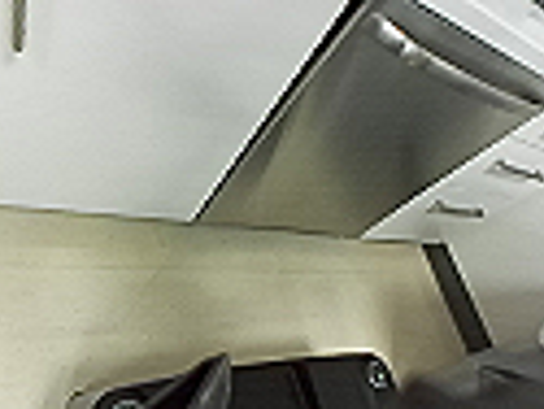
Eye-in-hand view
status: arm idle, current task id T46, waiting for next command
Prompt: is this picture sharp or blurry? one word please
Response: blurry

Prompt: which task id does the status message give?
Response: the task id is T46.

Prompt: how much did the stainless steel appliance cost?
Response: i can't tell the price from a photo.

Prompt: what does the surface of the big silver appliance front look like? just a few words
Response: smooth, shiny brushed metal

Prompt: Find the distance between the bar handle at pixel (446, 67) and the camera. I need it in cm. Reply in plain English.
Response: Looks like 70.3 cm.

